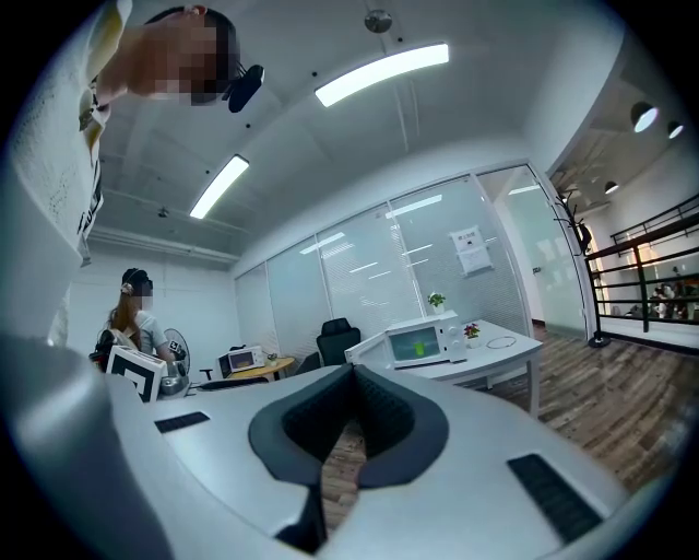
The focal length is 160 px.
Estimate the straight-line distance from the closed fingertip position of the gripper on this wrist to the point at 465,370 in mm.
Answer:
890

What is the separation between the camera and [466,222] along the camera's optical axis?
1.613 metres

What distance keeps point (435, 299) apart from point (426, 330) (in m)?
0.231

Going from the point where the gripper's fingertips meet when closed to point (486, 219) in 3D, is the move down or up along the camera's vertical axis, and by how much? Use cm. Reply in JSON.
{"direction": "up", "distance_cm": 76.3}

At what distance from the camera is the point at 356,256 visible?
2.144m

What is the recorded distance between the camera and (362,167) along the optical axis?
88.06 inches

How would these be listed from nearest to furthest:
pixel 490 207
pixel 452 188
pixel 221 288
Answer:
pixel 490 207, pixel 452 188, pixel 221 288

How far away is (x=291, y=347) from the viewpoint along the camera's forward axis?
246.4cm

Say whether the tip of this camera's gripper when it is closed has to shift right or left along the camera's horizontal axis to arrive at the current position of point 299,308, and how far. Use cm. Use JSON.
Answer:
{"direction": "left", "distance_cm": 77.8}

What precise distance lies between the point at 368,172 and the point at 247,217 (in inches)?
114.21

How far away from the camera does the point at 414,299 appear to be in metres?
1.800

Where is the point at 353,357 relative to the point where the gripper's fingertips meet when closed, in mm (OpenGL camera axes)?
(19, -303, -616)

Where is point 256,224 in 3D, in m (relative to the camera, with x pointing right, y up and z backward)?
(-2.032, 1.199, -3.146)

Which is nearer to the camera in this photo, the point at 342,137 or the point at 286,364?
the point at 286,364

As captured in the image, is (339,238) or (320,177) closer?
(339,238)

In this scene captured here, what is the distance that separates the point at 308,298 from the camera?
2.397m

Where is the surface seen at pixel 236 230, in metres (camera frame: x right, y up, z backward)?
(-2.803, 1.235, -3.465)

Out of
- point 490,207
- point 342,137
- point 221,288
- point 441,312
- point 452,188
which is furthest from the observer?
point 221,288

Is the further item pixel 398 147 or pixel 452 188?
pixel 398 147

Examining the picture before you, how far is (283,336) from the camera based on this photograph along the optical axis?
2.553m

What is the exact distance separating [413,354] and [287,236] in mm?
2602

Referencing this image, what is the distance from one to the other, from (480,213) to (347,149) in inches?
90.05

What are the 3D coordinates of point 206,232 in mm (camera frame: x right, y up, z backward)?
(-3392, 1136, -3064)

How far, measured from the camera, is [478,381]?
1416 millimetres

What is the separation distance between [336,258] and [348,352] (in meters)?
1.672

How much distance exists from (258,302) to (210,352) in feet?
4.790

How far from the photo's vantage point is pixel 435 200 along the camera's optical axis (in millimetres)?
1783
